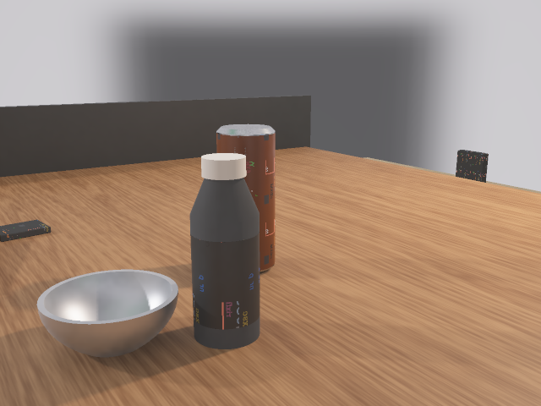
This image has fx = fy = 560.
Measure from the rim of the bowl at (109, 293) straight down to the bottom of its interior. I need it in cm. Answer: 3 cm
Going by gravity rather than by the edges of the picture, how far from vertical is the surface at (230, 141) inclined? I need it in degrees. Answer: 0°
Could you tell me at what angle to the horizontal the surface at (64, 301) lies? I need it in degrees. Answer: 68°
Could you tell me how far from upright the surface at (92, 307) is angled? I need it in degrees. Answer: 40°
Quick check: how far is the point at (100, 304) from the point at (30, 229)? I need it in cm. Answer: 26 cm
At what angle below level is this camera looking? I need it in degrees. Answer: 14°
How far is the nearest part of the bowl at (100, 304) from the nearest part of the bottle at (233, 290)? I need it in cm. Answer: 1 cm
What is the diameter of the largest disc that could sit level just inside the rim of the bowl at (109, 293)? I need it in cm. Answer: 8 cm
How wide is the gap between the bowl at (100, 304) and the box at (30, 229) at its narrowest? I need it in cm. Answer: 24 cm
